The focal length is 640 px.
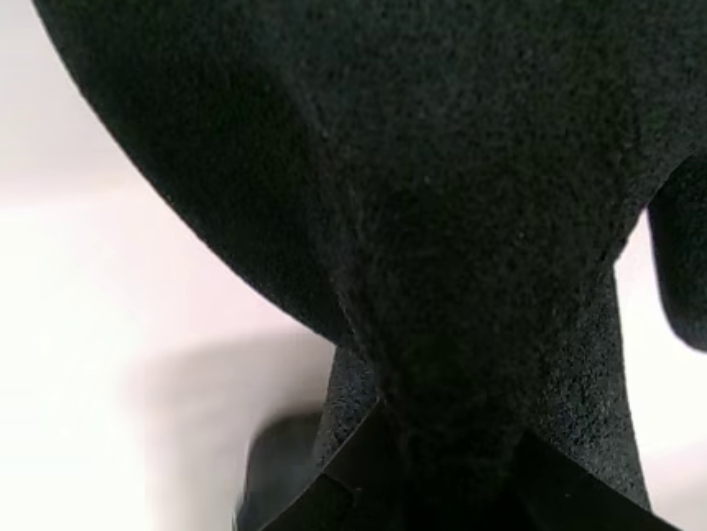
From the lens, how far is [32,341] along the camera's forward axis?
10.11 inches

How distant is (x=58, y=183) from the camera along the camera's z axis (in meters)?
0.246

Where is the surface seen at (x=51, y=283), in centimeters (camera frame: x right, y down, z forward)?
(-11.8, 0.7, 25.3)

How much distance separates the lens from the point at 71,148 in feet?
0.802

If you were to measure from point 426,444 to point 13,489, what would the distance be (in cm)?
25.5

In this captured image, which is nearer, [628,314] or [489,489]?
[489,489]

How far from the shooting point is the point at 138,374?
0.269 meters

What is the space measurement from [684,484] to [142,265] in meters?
0.304

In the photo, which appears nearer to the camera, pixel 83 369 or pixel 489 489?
pixel 489 489

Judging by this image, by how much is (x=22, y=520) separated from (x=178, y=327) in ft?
0.359

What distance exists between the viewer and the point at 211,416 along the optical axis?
0.279 metres

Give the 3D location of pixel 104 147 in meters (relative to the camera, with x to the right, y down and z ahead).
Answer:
(-0.094, -0.044, 0.247)

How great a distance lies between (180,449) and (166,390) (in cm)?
2.9

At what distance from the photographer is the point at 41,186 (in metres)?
0.245

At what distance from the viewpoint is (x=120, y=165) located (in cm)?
25.0

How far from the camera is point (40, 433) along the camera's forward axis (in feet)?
0.870

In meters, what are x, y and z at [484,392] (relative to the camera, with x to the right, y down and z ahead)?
(0.016, 0.015, 0.077)

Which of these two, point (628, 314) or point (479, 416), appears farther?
point (628, 314)

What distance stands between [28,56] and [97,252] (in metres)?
0.073

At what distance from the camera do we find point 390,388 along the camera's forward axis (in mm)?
79

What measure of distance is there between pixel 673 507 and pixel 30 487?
1.072 feet
